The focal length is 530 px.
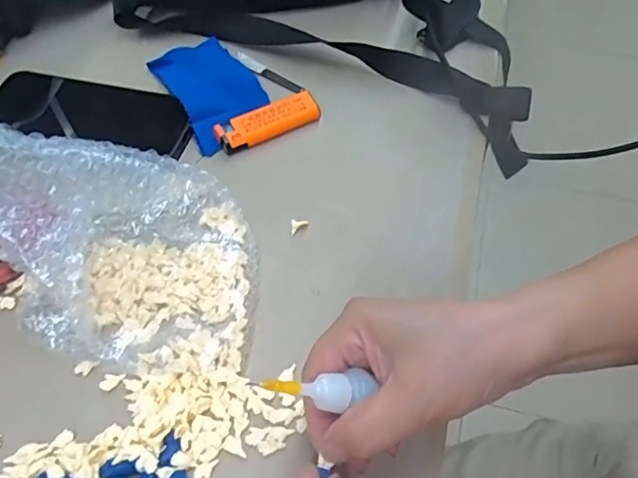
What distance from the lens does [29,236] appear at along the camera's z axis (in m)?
0.270

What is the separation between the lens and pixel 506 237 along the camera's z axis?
1.385 metres

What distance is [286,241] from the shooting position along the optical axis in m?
0.342

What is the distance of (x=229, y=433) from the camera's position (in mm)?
272

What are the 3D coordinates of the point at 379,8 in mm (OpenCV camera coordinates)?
(59, -225, 511)

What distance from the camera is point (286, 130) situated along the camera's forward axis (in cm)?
40.0

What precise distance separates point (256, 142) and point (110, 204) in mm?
131

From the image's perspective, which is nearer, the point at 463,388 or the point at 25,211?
the point at 463,388

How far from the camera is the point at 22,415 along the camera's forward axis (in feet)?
0.925

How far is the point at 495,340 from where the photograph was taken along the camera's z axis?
0.748 feet

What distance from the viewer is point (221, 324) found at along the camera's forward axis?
308 mm

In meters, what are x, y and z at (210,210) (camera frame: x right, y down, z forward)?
(-0.072, -0.019, 0.348)

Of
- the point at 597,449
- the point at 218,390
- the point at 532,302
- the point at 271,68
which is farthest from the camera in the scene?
the point at 271,68

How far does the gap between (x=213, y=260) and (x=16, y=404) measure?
0.132 meters

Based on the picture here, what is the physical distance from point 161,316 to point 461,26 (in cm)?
35.5

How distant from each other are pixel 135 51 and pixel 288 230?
239 millimetres

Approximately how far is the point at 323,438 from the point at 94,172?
0.611 ft

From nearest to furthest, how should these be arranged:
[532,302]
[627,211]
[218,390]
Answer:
[532,302]
[218,390]
[627,211]

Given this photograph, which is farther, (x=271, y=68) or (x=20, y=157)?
(x=271, y=68)

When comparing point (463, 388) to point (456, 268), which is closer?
point (463, 388)

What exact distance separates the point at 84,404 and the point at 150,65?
28.7 centimetres

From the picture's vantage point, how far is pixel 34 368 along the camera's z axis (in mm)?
294

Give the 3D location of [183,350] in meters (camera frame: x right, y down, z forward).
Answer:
(-0.077, 0.063, 0.298)
